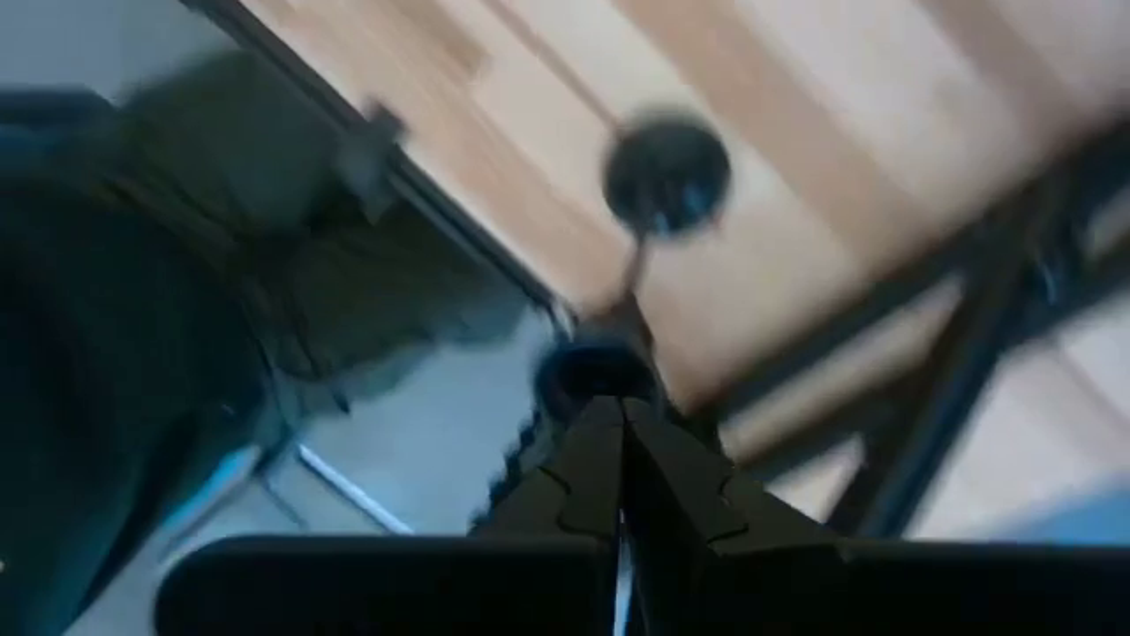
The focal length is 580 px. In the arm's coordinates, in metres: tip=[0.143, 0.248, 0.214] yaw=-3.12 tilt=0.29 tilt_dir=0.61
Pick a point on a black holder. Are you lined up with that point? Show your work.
Black holder: pixel (657, 181)
Going straight down, the gripper lands at: (691, 154)
Error right in the image ≈ -0.015 m
Error up in the image ≈ -0.015 m
Image right, in the arm's axes = (cos(yaw), sin(yaw)) = (cos(-3.12), sin(-3.12)) = (-1.000, -0.022)
Image up, in the arm's axes = (-sin(yaw), cos(yaw)) = (0.022, -1.000)
Move = error right × image right + error up × image up = -0.015 × (-1.000, -0.022) + (-0.015) × (0.022, -1.000) = (0.015, 0.015) m
Target = tip + move = (0.143, 0.248) + (0.015, 0.015) = (0.158, 0.263) m
Distance to move = √(0.015² + 0.015²) = 0.021 m
Lined up (within 0.02 m)? 0.021 ≥ 0.02, so no
